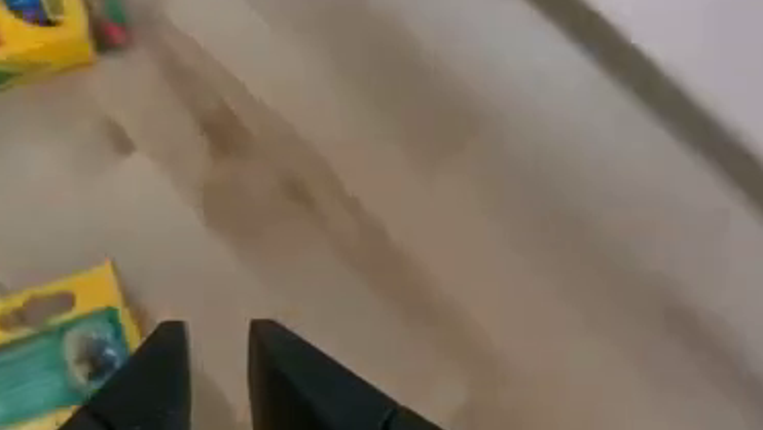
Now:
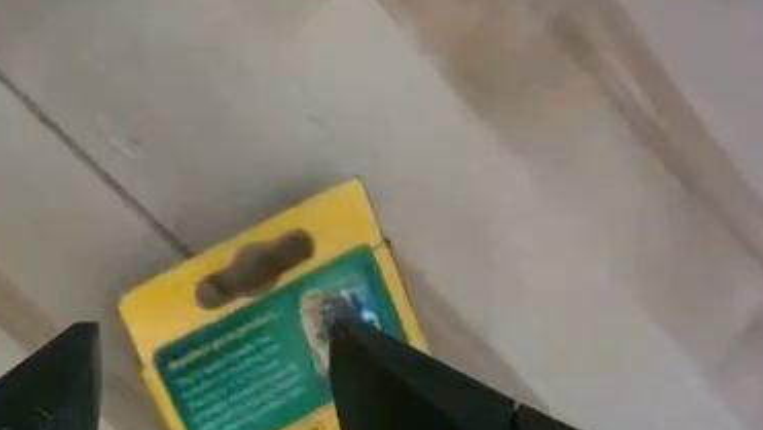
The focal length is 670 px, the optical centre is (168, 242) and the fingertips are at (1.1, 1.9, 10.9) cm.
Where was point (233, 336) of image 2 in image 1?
[21, 351]
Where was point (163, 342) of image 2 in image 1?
out of view
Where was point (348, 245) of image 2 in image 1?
[99, 305]
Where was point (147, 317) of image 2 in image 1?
out of view
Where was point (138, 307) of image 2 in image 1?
out of view
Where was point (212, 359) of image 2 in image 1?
[7, 363]
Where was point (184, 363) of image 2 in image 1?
out of view
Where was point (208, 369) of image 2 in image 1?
[3, 369]
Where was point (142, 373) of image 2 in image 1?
out of view
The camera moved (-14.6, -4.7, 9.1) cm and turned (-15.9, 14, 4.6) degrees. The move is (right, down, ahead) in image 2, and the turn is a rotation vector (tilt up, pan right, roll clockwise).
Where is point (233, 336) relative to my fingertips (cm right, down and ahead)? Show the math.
In image 1: (21, 351)
Lens distortion: small
With the camera's turn undone = (21, 351) rotated by (15.9, -14, -4.6) degrees = (-160, 184)
Shift in x = -160 − 233 = -393 px
Pixels from centre = -160 − 168 = -328 px
Depth = (focal length × move right − pixels from centre × move ahead) / shift = (670 × (-14.6) − (-328) × 9.1) / (-393) = (-9782 − (-2984.8)) / (-393) = -6797.2 / (-393) = 17.3 cm
Right of the camera = (x − centre x) × depth / focal length = (233 − 168) × 17.3 / 670 = 1.7 cm
Down from the camera = (y − centre y) × depth / focal length = (336 − 242) × 17.3 / 670 = 2.4 cm
Offset = (right, down, depth) − fingertips = (1.7, 2.4, 17.3) − (1.1, 1.9, 10.9) = (0.6, 0.5, 6.4) cm
Would closing now pinch that exact spot? no
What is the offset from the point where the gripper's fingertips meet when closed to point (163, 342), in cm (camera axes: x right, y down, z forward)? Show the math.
In image 1: out of view, so can't triangulate
Depth ≈ 17.0 cm
Right of the camera = (x − centre x) × depth / focal length = (163 − 168) × 17.0 / 670 = -0.1 cm
Down from the camera = (y − centre y) × depth / focal length = (342 − 242) × 17.0 / 670 = 2.5 cm
Offset = (right, down, depth) − fingertips = (-0.1, 2.5, 17.0) − (1.1, 1.9, 10.9) = (-1.2, 0.6, 6.1) cm
Would closing now pinch that exact spot? no
